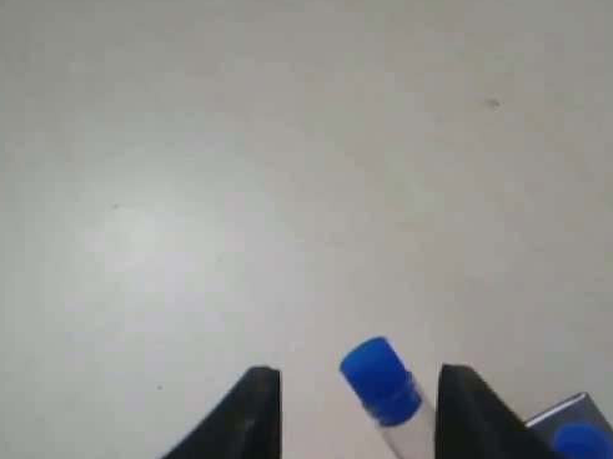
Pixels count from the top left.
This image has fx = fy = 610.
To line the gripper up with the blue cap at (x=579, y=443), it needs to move 4.2 cm right.
